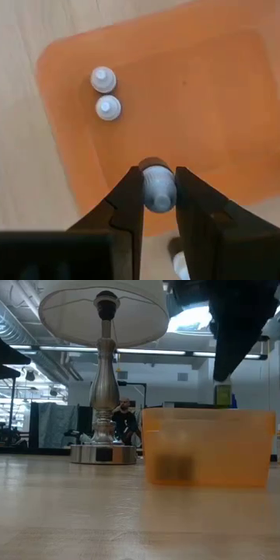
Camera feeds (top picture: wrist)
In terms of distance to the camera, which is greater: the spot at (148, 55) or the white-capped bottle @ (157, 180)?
The spot at (148, 55), it's more distant.
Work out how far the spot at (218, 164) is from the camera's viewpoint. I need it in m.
That's 0.219 metres.
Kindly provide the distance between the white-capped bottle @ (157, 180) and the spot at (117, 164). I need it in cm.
I'd say 12.0 centimetres.
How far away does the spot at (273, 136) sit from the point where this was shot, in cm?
Close to 22.0 centimetres.
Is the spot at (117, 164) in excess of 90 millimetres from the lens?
yes
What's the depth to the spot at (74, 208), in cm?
Somewhere near 21.5 centimetres.
